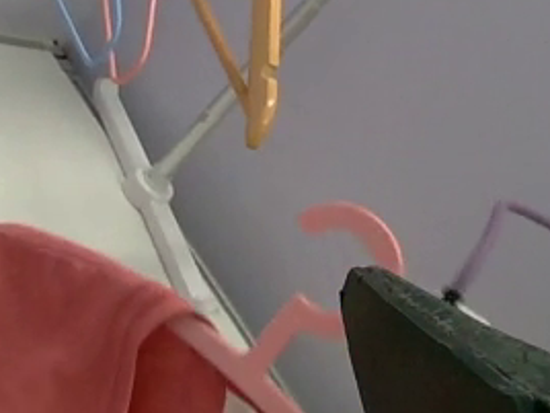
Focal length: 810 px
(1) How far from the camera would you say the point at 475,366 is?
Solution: About 10.1 centimetres from the camera.
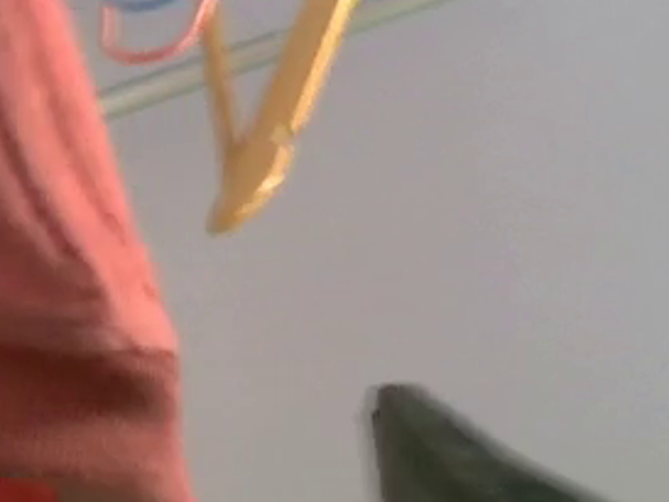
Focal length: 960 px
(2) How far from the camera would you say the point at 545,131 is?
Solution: About 78.3 centimetres from the camera.
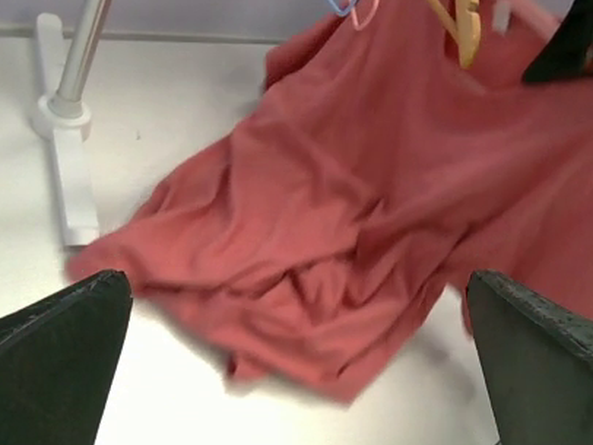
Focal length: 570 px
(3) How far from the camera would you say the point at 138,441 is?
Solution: About 44.9 centimetres from the camera.
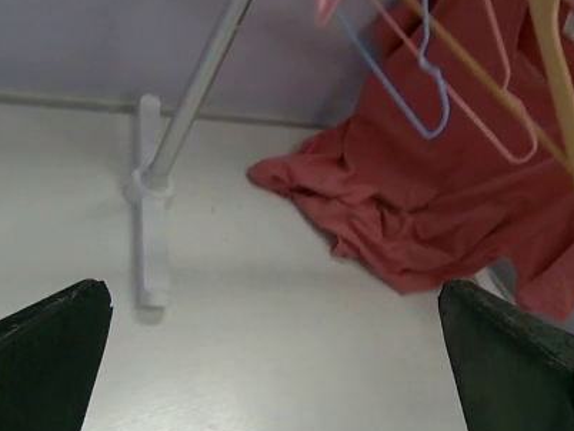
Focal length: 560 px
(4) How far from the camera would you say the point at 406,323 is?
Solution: About 75.6 centimetres from the camera.
